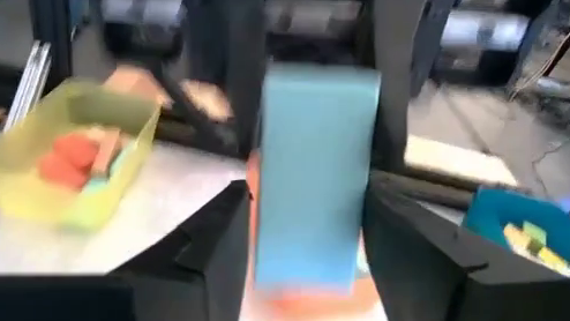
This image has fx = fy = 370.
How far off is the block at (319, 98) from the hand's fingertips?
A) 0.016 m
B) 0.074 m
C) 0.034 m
C) 0.034 m
